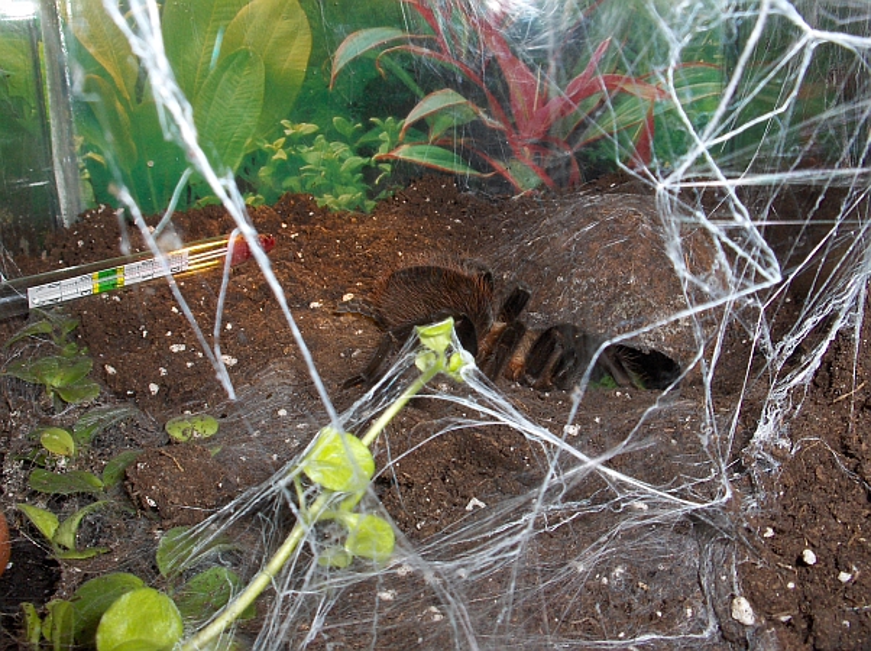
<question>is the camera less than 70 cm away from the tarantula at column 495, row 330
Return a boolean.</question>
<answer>true</answer>
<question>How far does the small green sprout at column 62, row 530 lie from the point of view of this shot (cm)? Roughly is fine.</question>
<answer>35</answer>
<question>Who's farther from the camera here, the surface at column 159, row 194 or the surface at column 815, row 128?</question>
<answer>surface at column 159, row 194</answer>
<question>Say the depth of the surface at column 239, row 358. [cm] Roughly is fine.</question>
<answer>43</answer>
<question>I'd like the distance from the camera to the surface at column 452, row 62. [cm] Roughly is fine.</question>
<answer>45</answer>
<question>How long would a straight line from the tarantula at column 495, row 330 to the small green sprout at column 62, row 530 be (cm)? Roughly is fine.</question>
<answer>17</answer>
